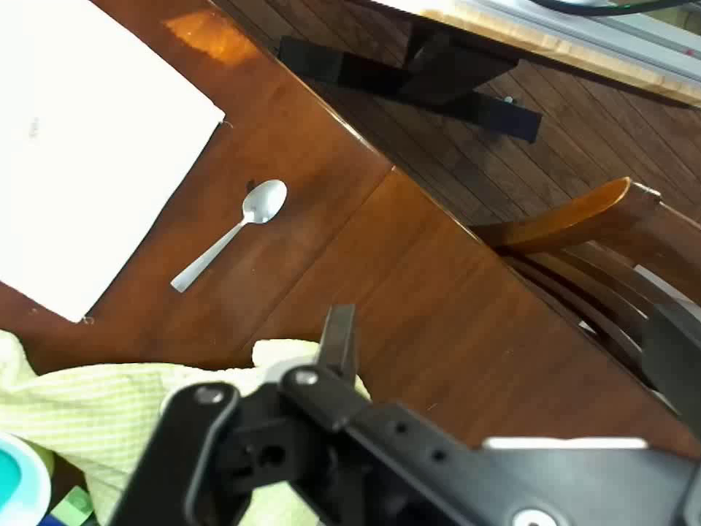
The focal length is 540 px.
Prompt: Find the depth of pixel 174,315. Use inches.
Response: approximately 23.7in

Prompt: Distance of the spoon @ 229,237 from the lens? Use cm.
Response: approximately 58.5cm

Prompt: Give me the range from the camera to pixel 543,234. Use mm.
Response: approximately 544mm

